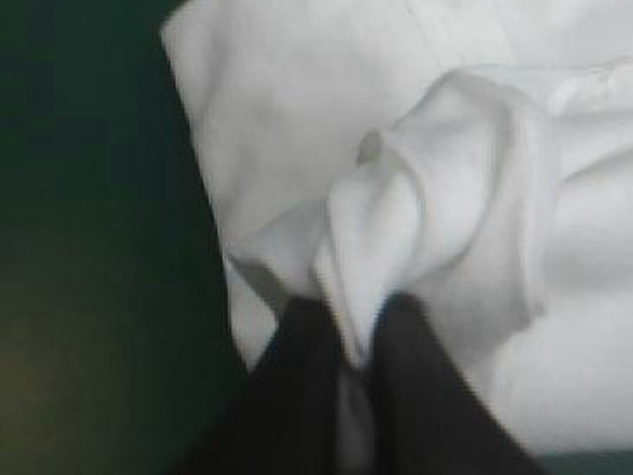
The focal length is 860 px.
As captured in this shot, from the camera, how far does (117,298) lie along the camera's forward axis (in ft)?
0.826

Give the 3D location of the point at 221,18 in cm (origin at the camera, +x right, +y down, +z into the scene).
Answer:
(-2.6, -6.0, 23.2)

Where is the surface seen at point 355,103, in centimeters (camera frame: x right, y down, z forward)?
(1.0, -3.6, 22.6)

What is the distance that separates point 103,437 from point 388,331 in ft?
0.556

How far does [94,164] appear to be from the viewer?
9.88 inches

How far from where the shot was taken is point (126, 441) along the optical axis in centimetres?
25.3

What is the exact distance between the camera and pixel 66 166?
25.2 cm

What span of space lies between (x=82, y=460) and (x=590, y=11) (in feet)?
0.621

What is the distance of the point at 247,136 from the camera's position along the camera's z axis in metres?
0.230

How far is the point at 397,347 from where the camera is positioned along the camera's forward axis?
101 mm

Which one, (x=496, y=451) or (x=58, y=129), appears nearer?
(x=496, y=451)

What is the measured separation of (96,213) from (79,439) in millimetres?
63

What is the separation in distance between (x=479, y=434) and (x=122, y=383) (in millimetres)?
184

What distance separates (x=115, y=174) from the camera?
251 millimetres

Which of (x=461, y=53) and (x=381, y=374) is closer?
(x=381, y=374)

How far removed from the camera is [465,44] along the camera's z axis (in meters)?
0.226
